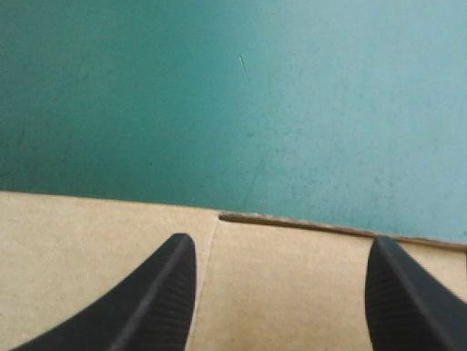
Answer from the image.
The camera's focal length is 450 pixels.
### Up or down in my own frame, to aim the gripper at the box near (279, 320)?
Down.

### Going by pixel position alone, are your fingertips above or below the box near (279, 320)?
Above.

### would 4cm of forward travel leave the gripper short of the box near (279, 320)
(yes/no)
No.

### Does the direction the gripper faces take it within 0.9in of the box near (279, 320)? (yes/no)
No.

